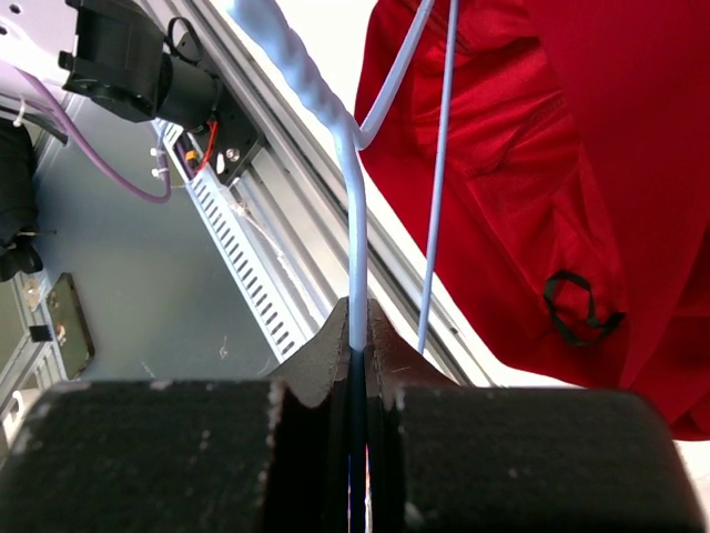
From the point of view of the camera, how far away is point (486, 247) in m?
0.27

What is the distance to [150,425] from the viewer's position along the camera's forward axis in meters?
0.03

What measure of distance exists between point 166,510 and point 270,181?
0.40 meters

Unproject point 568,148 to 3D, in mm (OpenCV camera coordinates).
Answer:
(114, -66, 235)

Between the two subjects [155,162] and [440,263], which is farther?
[155,162]

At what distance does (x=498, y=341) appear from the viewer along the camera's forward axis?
0.825 ft

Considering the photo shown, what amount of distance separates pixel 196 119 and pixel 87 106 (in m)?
0.31

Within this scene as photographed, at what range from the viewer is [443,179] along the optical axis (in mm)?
280

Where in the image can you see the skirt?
(577, 146)

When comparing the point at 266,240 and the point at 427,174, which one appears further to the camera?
the point at 266,240

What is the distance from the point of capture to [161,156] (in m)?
0.48

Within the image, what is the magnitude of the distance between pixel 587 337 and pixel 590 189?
7.6 centimetres

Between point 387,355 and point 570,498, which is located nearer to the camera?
point 570,498

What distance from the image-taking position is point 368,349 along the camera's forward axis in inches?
4.21

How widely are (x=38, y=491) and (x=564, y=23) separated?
0.689 ft

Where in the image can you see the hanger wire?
[355,222]

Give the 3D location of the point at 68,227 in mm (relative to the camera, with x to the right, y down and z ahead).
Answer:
(-395, -59, 581)

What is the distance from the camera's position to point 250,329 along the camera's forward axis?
40.9cm

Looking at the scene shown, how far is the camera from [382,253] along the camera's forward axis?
0.35m
